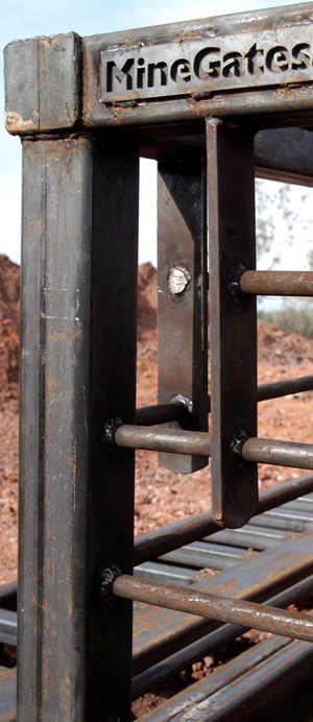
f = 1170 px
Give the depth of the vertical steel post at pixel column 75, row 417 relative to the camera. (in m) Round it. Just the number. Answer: 1.4
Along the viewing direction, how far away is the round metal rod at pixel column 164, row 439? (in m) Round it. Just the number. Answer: 1.3
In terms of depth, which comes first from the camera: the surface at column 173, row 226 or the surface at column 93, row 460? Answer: surface at column 93, row 460
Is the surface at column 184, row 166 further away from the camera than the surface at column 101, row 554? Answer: yes
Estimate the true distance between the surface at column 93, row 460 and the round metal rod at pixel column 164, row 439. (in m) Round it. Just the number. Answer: 0.1
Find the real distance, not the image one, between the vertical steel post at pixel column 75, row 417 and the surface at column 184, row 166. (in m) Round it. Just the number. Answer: 0.5
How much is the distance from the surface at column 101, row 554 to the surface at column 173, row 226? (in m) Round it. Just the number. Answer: 0.5
